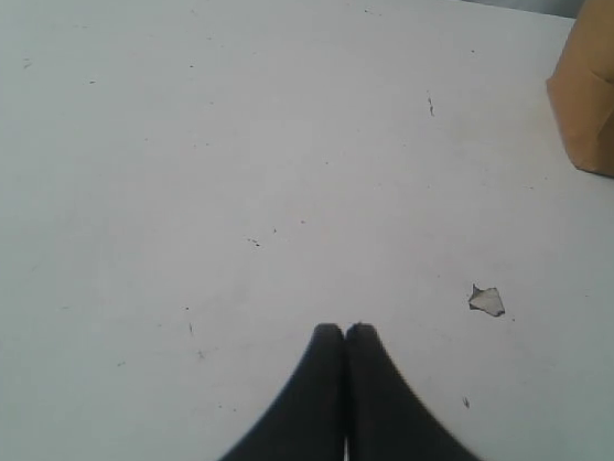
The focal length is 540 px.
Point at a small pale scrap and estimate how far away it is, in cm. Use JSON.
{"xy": [486, 301], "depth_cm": 30.8}
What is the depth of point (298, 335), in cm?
27.1
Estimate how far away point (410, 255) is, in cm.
32.7
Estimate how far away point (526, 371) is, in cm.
27.7
